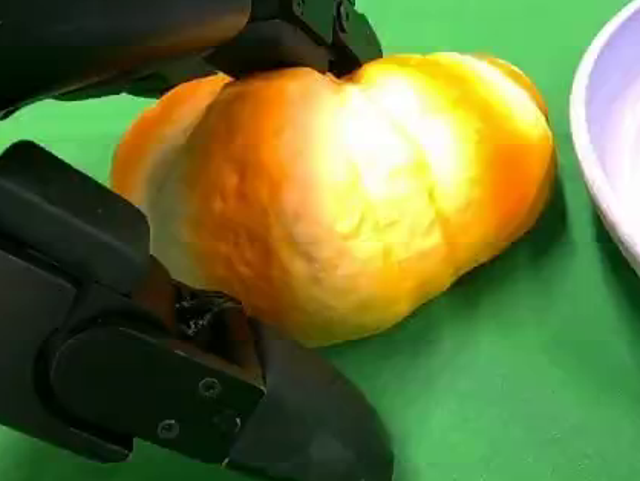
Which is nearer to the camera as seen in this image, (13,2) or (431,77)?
(13,2)

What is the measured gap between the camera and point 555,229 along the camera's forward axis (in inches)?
5.48

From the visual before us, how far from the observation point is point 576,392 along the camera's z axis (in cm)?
10.9

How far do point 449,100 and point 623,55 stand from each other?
0.051 m

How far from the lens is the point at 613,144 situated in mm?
133

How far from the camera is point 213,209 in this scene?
114mm

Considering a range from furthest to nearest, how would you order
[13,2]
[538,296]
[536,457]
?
[538,296] → [536,457] → [13,2]

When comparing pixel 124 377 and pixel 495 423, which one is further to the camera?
pixel 495 423

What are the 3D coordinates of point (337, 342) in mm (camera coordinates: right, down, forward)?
(3, 20, 119)

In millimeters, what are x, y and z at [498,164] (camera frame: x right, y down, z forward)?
(34, -15, 120)

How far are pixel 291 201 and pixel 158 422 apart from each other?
0.043 metres

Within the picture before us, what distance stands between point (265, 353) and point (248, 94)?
0.163ft

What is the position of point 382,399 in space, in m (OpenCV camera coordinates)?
(0.011, 0.029, 0.116)

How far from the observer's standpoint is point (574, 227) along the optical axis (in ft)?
0.453

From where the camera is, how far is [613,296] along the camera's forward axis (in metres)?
0.123

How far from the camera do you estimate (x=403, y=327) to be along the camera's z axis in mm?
127

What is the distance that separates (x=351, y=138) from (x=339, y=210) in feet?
0.047

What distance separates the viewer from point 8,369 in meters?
0.076

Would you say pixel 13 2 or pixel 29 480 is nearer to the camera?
pixel 13 2

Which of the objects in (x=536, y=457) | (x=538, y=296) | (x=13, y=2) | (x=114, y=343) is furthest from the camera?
(x=538, y=296)

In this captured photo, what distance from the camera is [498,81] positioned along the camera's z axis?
12.8 cm

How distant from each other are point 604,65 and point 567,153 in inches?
1.09

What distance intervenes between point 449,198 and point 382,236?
1.5 centimetres
